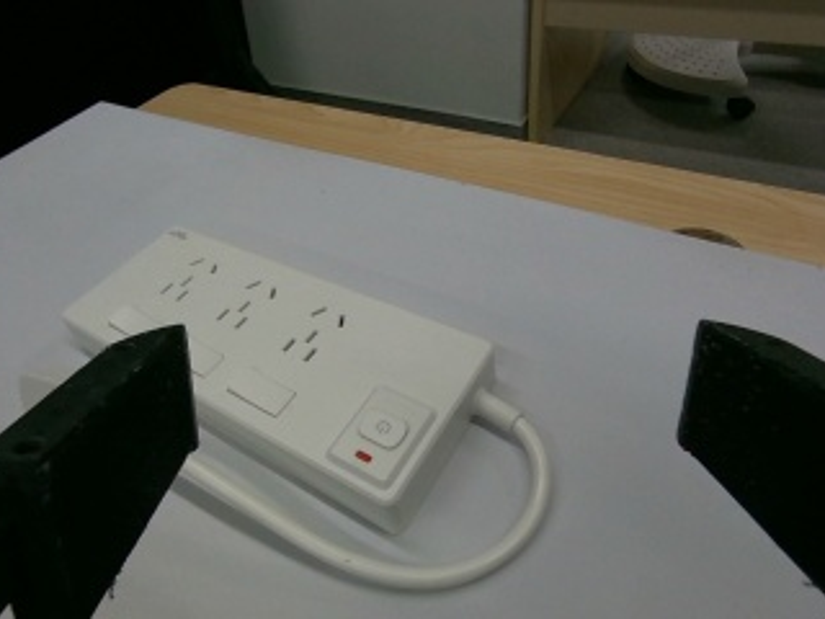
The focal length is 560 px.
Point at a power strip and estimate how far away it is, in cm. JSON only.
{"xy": [339, 380], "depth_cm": 23.9}
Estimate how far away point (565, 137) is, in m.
1.509
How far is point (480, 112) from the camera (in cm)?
149.1
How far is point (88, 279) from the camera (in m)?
0.354
